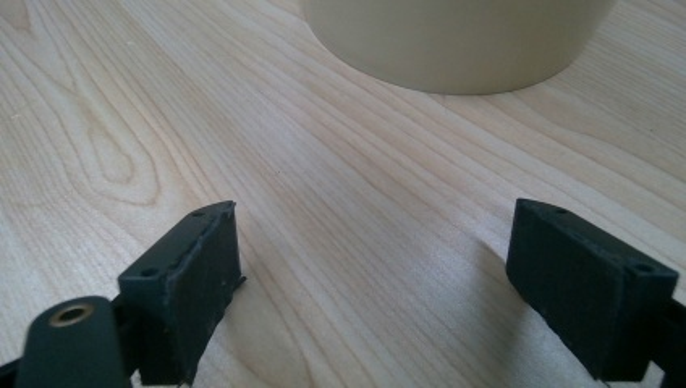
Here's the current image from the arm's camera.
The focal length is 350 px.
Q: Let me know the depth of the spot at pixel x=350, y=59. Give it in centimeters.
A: Looks like 14.0 centimeters.
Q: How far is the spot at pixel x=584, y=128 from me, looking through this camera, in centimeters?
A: 12.7 centimeters, roughly.
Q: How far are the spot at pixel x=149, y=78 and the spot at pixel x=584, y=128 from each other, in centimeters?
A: Around 16.7 centimeters, point to point.
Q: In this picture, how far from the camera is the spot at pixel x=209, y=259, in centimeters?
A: It's 7.0 centimeters away.
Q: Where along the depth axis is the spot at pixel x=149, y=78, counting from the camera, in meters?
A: The spot at pixel x=149, y=78 sits about 0.140 meters away.
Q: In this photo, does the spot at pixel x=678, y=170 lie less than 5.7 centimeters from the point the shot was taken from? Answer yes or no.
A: no
